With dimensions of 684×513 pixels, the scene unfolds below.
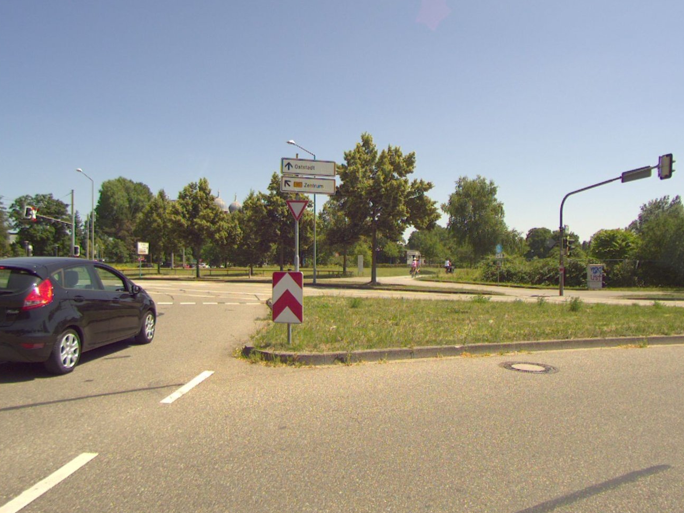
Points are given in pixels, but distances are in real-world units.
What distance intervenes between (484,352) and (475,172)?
57.7m

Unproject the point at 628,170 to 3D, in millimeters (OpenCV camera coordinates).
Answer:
(12897, -3723, 24603)

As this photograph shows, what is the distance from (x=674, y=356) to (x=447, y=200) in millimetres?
56287

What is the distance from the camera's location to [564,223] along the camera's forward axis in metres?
29.7

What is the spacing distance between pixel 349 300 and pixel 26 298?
9.90 metres

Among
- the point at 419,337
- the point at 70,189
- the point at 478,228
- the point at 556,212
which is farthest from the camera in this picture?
the point at 478,228

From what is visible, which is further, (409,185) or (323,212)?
(323,212)

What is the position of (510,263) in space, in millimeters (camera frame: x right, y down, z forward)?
(13306, 521, 42405)

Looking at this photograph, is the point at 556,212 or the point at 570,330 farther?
the point at 556,212

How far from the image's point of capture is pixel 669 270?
3551cm

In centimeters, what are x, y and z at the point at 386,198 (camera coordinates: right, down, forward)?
(284, -363, 3390)

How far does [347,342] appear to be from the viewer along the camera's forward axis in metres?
7.85

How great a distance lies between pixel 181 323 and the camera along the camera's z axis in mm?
10667

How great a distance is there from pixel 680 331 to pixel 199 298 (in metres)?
13.6

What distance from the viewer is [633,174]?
24.3 m

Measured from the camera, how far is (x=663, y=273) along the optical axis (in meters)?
35.7

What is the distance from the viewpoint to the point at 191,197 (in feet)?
162

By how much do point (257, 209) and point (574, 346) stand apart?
34258 mm

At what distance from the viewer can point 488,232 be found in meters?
62.6

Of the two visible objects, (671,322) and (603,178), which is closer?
(671,322)

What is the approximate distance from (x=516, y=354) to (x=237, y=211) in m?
49.2

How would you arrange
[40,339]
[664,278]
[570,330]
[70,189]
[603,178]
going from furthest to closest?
[70,189] → [664,278] → [603,178] → [570,330] → [40,339]

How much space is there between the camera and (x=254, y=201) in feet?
137
